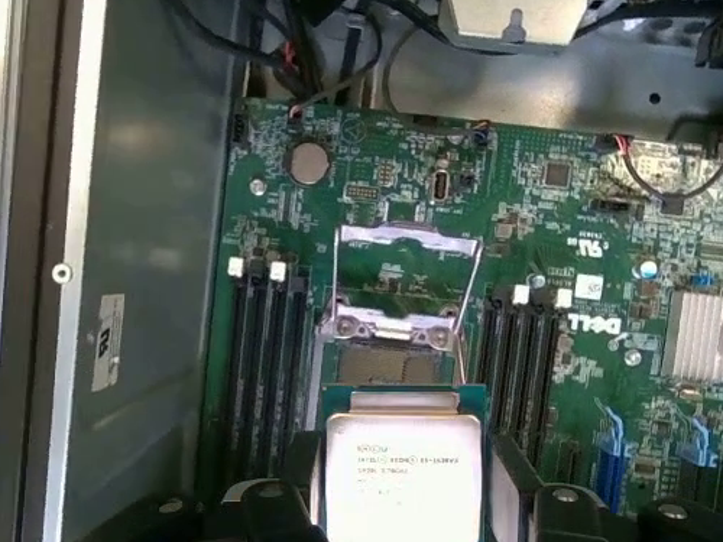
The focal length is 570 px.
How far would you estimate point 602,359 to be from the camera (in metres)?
0.281

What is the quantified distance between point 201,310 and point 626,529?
0.216 meters

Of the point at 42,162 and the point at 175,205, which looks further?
the point at 175,205

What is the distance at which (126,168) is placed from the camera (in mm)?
179

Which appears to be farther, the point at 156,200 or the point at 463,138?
the point at 463,138

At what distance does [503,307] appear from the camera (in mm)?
273

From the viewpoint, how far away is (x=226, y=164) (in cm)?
28.5

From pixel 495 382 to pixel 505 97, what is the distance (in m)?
0.144

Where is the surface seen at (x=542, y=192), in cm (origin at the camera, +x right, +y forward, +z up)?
(8.9, 28.1, 3.8)

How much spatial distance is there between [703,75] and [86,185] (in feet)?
0.972

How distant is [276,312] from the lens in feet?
0.918

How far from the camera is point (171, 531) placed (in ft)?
0.311

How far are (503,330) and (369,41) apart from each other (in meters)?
0.163

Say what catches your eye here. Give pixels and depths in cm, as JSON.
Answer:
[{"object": "cpu cover", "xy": [394, 324], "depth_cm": 27.5}]

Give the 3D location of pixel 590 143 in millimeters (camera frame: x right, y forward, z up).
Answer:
(112, 279, 62)

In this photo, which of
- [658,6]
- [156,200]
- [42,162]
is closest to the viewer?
[42,162]

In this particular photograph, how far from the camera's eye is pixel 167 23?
0.195m

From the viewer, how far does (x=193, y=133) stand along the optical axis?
23.6cm
